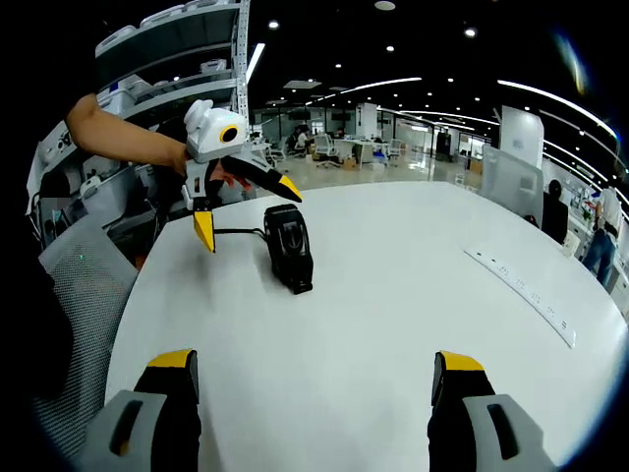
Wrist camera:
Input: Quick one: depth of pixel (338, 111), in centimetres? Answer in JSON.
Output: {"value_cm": 465.8}
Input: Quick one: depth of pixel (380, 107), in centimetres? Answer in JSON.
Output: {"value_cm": 448.3}
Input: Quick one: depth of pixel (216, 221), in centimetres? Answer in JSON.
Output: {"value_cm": 44.1}
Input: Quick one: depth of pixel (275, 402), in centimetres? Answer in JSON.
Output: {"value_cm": 13.4}
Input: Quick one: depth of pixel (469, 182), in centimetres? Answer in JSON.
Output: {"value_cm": 378.2}
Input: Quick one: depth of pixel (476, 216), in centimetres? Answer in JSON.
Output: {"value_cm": 46.8}
